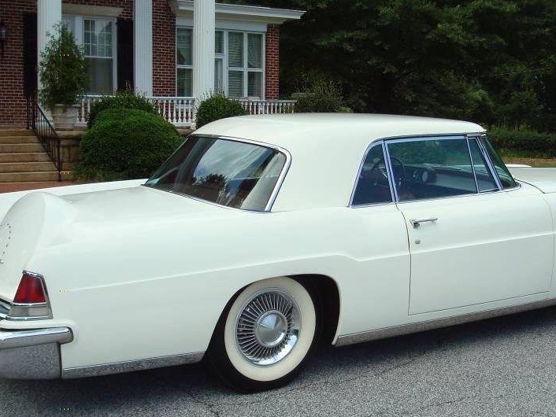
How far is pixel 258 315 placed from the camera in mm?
4701

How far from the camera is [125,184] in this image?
6346 mm

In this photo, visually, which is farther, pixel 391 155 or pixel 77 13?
pixel 77 13

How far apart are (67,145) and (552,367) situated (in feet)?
42.4

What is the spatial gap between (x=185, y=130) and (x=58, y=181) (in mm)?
4825

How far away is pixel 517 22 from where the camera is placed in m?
24.6

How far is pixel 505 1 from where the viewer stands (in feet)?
80.3

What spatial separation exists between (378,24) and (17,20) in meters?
10.0

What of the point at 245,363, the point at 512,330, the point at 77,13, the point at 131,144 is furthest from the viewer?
the point at 77,13

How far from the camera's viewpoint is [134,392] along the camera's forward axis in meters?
4.76

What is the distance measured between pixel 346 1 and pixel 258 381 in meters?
20.9

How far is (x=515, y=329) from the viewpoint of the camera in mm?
6142

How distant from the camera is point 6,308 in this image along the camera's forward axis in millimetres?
4179

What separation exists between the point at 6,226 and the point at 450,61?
22.1m

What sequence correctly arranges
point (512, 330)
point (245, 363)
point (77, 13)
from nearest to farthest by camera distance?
point (245, 363) < point (512, 330) < point (77, 13)

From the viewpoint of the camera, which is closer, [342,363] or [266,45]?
[342,363]

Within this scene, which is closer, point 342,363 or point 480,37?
point 342,363

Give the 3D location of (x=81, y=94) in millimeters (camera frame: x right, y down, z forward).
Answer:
(-4208, -2440, 17719)

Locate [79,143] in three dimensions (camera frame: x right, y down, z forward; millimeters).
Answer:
(-3868, -1271, 16173)

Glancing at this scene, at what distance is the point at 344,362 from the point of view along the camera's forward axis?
534 centimetres

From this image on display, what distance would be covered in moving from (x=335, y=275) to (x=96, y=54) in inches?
686

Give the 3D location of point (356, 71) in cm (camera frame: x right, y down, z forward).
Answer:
(268, -467, 2795)

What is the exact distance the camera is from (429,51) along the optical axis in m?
24.7
